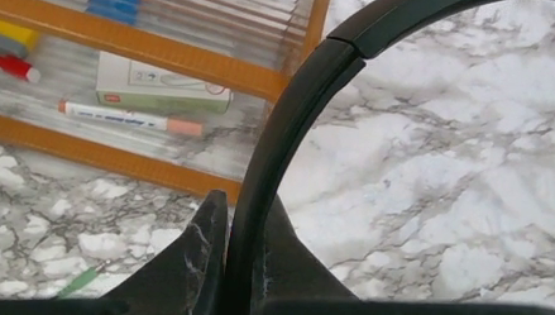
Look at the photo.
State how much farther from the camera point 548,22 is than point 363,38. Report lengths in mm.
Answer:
542 millimetres
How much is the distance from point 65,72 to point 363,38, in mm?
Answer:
449 millimetres
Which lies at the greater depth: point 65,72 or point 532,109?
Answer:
point 532,109
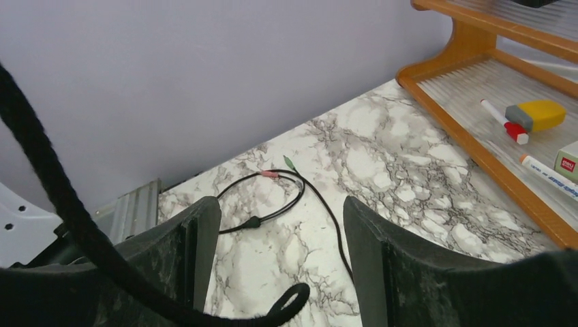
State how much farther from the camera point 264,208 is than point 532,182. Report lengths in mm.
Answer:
135 millimetres
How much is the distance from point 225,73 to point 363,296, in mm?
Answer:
539 millimetres
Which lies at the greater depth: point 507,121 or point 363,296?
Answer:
point 507,121
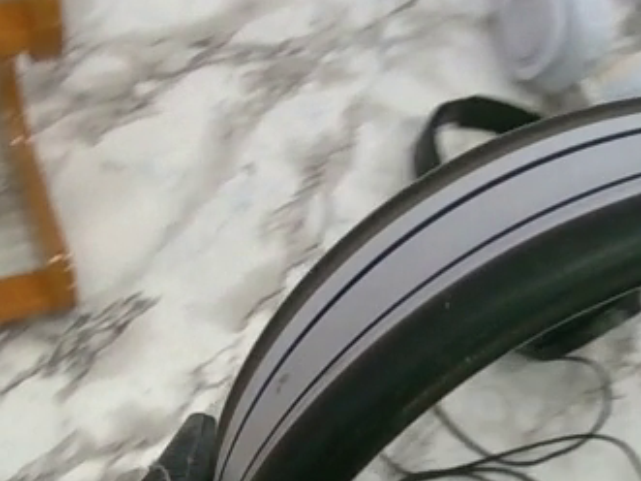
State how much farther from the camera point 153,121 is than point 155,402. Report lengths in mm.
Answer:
82 millimetres
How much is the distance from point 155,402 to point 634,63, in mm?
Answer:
369 millimetres
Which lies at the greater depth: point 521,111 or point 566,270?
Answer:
point 521,111
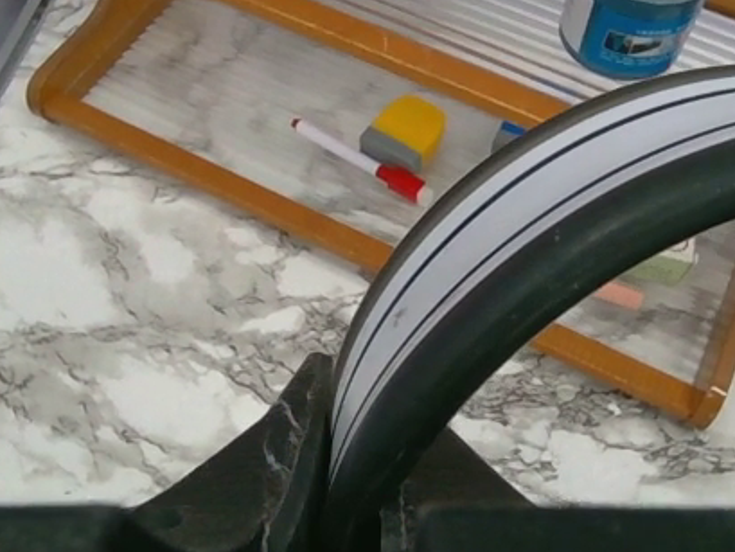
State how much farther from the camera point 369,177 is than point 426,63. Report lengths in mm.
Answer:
151 millimetres
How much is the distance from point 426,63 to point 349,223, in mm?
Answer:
160 millimetres
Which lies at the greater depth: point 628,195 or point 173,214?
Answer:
point 173,214
